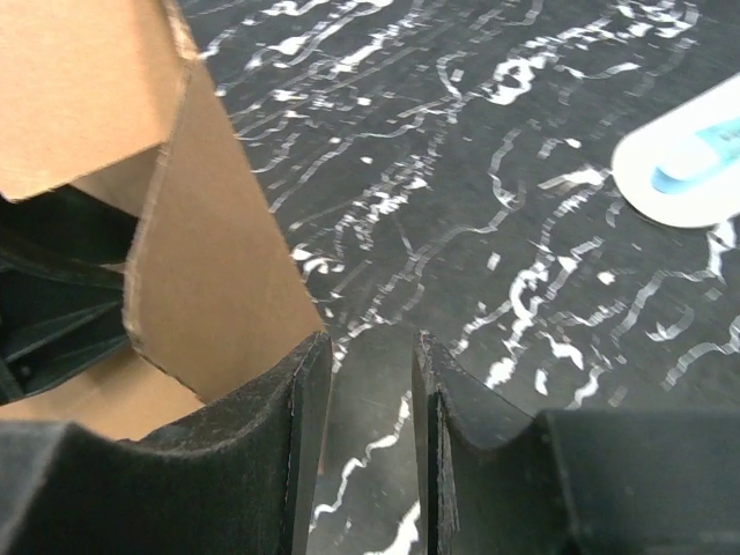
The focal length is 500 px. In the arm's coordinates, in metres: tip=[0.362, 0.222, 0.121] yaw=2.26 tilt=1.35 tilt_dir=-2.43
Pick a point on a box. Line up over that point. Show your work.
Box: pixel (67, 83)
Spot straight below the gripper: (396, 418)
Offset right in the image ≈ -0.069 m
Offset up in the image ≈ 0.050 m
Image right, in the arm's axes = (cos(yaw), sin(yaw)) = (cos(2.26), sin(2.26)) = (-0.636, 0.772)
Image up, in the arm's axes = (-sin(yaw), cos(yaw)) = (-0.772, -0.636)
Move = offset right × image right + offset up × image up = -0.069 × (-0.636, 0.772) + 0.050 × (-0.772, -0.636) = (0.005, -0.085) m
Target = tip + move = (0.362, 0.222) + (0.005, -0.085) = (0.367, 0.137) m
Length of the move = √(0.005² + (-0.085)²) = 0.085 m
Lined up before the move (within 0.02 m)? 0.085 ≥ 0.02, so no
